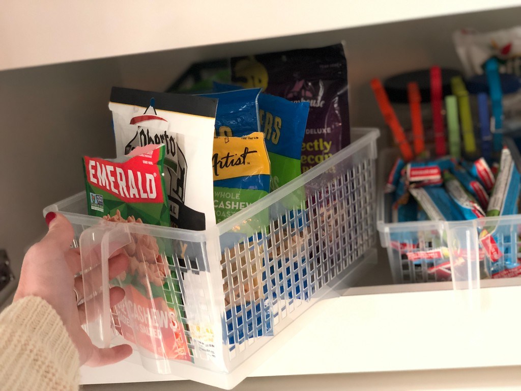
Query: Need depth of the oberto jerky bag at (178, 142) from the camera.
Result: approximately 26.4 inches
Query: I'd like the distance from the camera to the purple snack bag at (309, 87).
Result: approximately 33.1 inches
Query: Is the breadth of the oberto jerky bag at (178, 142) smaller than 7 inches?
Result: yes
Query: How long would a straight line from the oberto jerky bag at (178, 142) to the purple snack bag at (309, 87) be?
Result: approximately 8.6 inches
